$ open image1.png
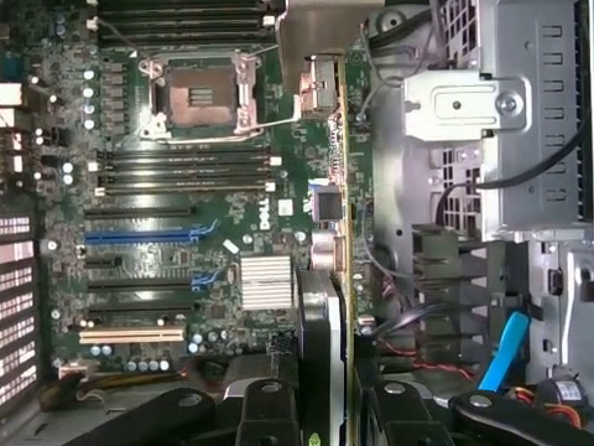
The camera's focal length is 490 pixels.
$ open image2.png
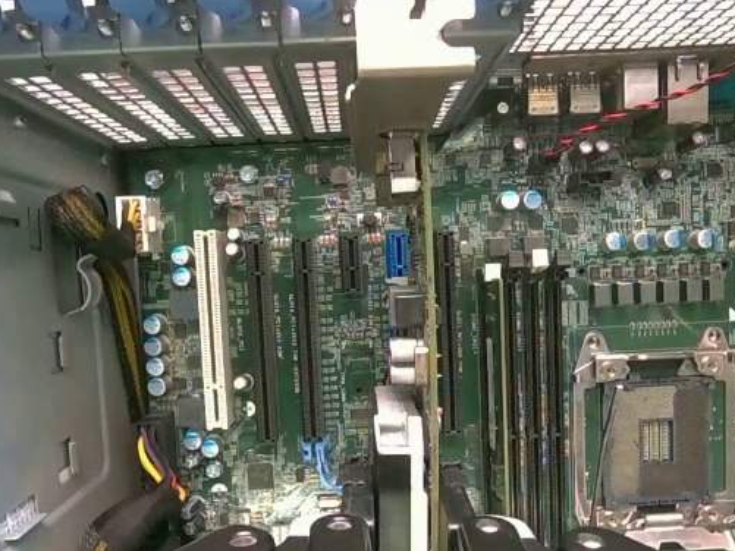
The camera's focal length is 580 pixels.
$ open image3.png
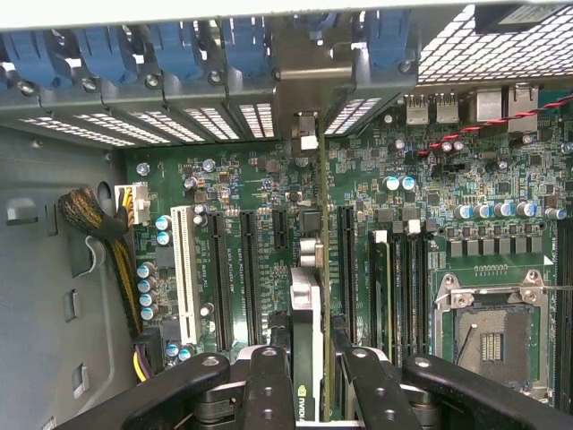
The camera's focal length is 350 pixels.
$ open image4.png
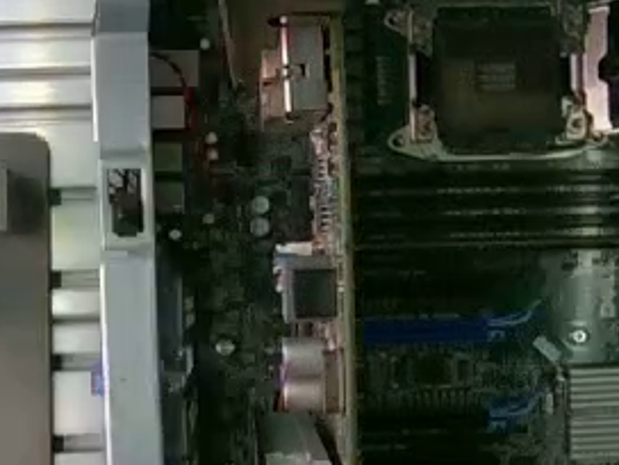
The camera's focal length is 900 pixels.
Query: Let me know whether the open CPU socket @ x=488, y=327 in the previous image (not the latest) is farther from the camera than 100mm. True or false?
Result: true
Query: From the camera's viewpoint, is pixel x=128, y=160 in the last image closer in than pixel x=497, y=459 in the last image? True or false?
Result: true
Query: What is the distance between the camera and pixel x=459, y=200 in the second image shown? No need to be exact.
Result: 260mm
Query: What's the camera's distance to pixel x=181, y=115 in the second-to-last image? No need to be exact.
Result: 138mm
